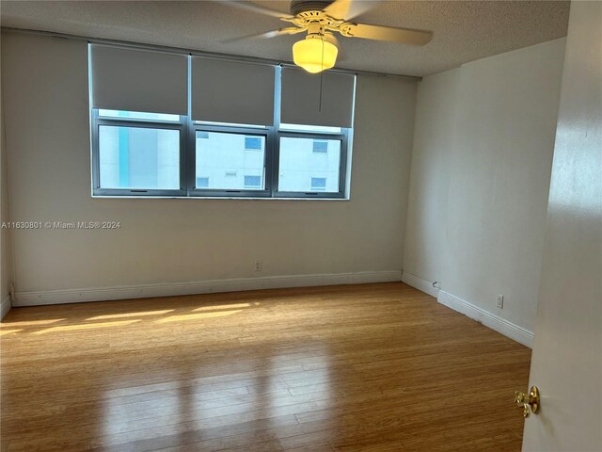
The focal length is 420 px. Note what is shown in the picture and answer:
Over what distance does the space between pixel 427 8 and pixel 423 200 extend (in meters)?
2.55

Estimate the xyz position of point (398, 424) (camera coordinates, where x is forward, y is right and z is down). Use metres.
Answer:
(2.33, 0.54, 1.10)

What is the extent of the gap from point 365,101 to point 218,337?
3072 millimetres

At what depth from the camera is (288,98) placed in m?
4.51

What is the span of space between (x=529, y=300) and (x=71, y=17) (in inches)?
167

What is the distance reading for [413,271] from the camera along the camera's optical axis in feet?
16.8

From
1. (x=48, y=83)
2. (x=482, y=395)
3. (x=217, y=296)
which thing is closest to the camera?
(x=482, y=395)

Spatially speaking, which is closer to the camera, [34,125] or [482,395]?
[482,395]

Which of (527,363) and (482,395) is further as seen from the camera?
(527,363)

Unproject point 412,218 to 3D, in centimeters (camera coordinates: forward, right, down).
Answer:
(513, 136, -9)

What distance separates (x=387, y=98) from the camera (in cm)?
491

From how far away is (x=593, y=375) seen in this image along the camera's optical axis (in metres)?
0.79

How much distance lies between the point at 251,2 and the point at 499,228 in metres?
2.77

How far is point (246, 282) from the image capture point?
15.3 ft

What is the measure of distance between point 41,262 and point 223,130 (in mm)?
2141

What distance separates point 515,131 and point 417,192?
158cm

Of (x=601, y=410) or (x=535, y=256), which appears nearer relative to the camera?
(x=601, y=410)

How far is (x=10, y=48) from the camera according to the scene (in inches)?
140

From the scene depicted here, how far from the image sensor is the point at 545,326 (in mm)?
952

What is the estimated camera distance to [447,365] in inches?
120

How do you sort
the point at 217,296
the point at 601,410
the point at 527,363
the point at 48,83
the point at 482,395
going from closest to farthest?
the point at 601,410, the point at 482,395, the point at 527,363, the point at 48,83, the point at 217,296

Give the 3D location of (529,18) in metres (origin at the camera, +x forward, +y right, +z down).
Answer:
(2.82, 1.53, -1.39)

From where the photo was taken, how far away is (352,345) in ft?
11.0
